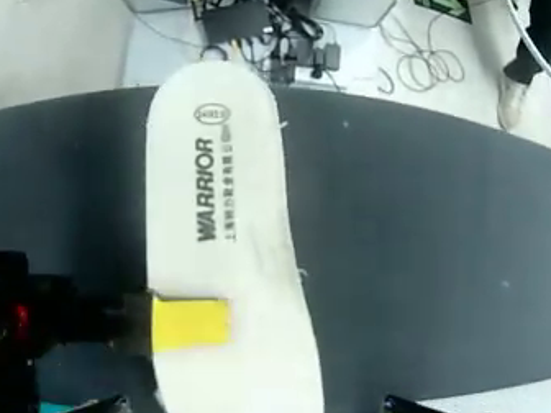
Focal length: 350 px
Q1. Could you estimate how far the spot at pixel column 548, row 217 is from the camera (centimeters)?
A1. 42.3 cm

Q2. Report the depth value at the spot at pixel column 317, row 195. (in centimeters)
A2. 36.9 cm

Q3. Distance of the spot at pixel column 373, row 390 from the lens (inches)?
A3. 14.9 in

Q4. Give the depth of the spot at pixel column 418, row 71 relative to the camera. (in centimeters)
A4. 117.7 cm

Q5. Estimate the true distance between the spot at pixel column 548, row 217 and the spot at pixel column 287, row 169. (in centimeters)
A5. 42.0 cm

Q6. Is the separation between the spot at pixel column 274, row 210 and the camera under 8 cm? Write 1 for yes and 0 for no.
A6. 0

